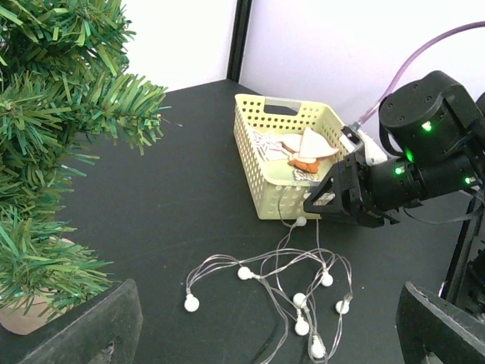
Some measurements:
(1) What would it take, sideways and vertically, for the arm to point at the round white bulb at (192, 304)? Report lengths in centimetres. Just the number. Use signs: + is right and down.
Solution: [-8.7, +19.7]
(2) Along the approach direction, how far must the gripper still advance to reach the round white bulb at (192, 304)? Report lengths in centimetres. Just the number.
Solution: 19.6
